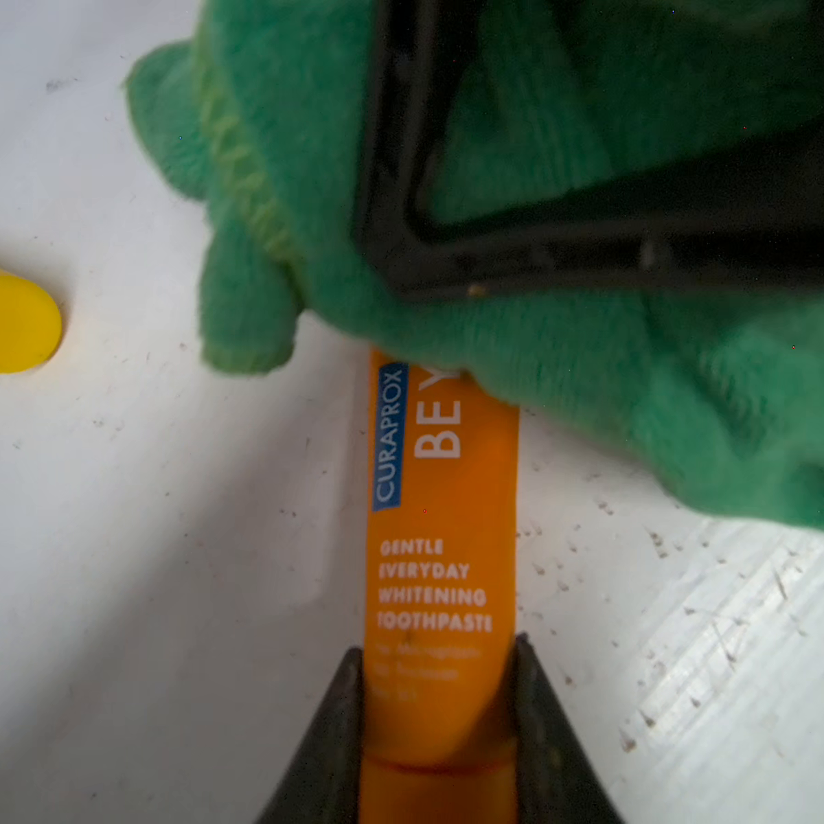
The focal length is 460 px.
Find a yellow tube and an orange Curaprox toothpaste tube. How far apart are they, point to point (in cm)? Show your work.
Yellow tube: pixel (4, 307), depth: about 13.6 cm
Orange Curaprox toothpaste tube: pixel (443, 441), depth: about 9.2 cm
Offset across the image: about 13.3 cm
Depth offset = 13.6 - 9.2 = 4.4 cm
Total distance = sqrt(offset across the image^2 + depth offset^2) = sqrt(13.3^2 + 4.4^2) = 14.0 cm
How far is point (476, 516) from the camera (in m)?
0.090
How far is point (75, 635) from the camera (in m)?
0.135
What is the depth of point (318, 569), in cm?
12.3
